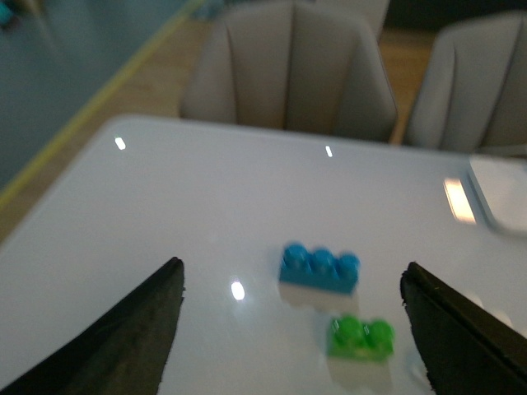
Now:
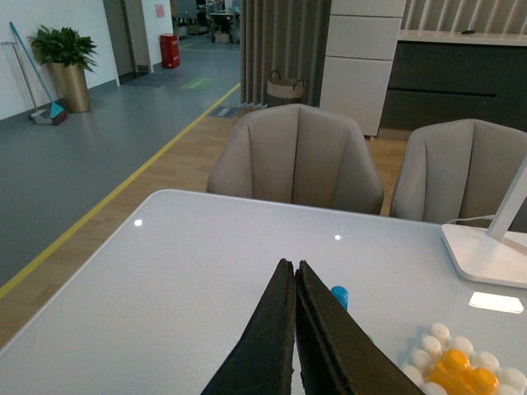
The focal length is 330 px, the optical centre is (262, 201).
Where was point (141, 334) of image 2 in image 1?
hidden
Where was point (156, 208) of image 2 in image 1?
[116, 144]
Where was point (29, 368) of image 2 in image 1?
out of view
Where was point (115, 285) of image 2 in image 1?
[67, 254]
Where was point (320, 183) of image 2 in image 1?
[319, 104]
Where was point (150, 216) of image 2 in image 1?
[110, 155]
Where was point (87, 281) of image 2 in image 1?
[31, 249]
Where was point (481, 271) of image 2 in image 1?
[515, 220]
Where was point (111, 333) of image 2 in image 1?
[63, 320]
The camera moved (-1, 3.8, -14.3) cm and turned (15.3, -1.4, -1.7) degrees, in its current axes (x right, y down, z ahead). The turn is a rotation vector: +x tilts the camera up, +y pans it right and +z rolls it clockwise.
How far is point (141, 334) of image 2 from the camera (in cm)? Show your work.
Match in image 1: hidden, so can't triangulate
Estimated depth ≈ 49.3 cm
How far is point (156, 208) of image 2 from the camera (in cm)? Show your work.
Match in image 1: (116, 144)
Lens distortion: small
Corrected for the turn = (116, 144) rotated by (-15.3, 1.4, 1.7) degrees = (128, 229)
Shift in x = 128 − 156 = -28 px
Pixels from centre = 128 − 262 = -134 px
Depth = (focal length × move right − pixels from centre × move ahead) ÷ shift = (330 × (-1) − (-134) × (-14.3)) ÷ (-28) = (-330 − 1916.2) ÷ (-28) = -2246.2 ÷ (-28) = 80.2 cm
